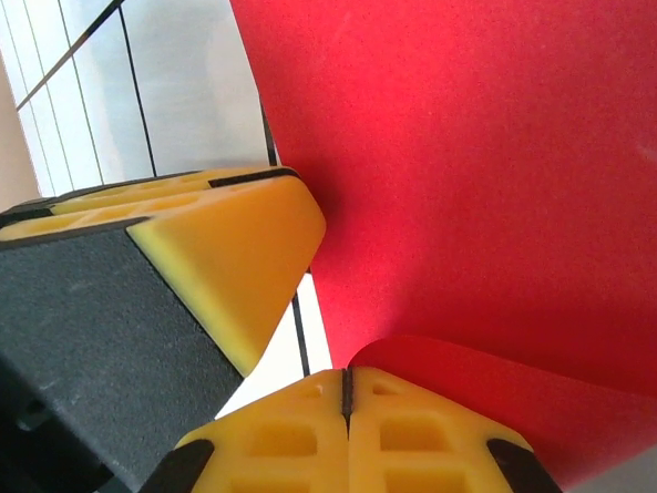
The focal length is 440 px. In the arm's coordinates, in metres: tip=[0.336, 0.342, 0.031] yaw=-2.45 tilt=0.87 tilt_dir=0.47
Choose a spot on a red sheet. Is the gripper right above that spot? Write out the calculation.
Red sheet: pixel (483, 121)
Going straight down, the gripper lands at: (402, 362)
Offset right in the picture ~ 0.018 m
Offset up in the picture ~ 0.056 m
Picture right, in the arm's axes = (cos(yaw), sin(yaw)) = (cos(-2.45), sin(-2.45)) = (-0.770, -0.638)
Picture up, in the arm's axes = (-sin(yaw), cos(yaw)) = (0.638, -0.770)
Move = offset right * picture right + offset up * picture up = 0.018 * (-0.770, -0.638) + 0.056 * (0.638, -0.770) = (0.022, -0.055) m
Goal = tip + move = (0.336, 0.342) + (0.022, -0.055) = (0.358, 0.287) m
Length of the move = sqrt(0.022**2 + (-0.055)**2) = 0.059 m
Lined up (within 0.02 m)? 0.059 >= 0.02, so no
